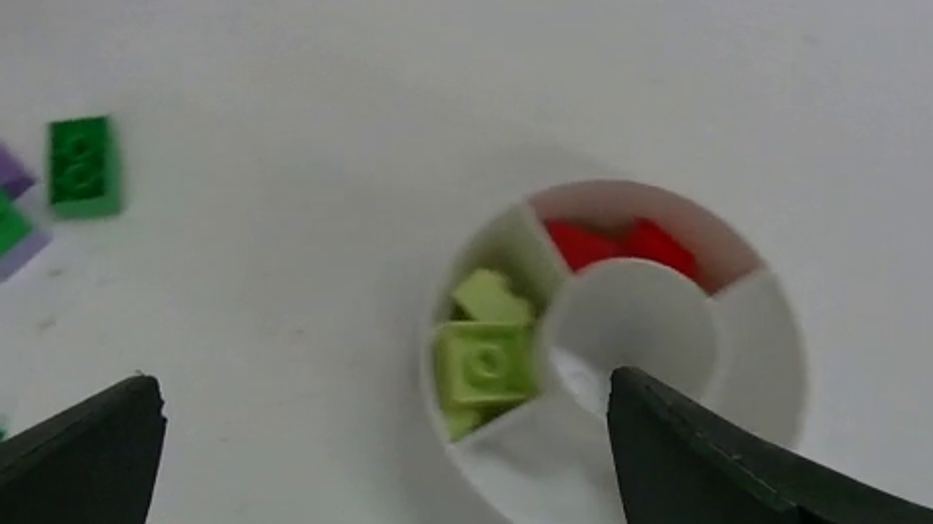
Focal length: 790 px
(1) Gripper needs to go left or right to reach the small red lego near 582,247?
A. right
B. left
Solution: A. right
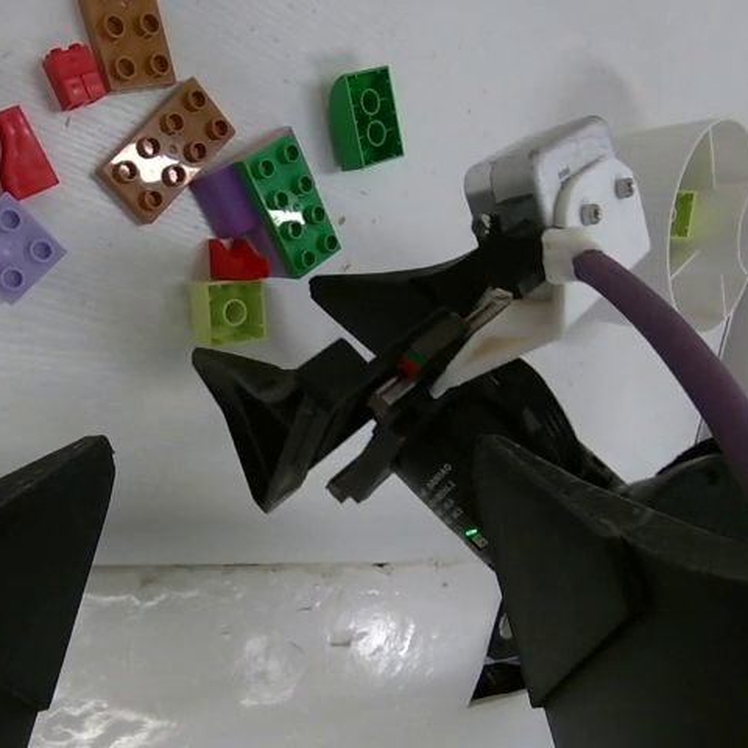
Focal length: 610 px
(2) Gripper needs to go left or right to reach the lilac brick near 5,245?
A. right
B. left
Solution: B. left
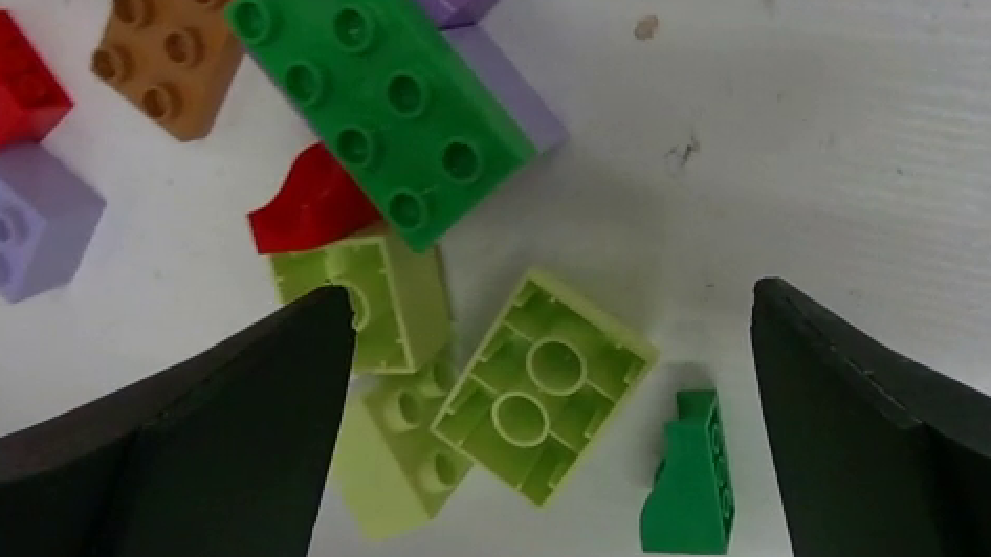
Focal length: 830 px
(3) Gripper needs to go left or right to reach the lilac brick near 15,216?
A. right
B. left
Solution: B. left
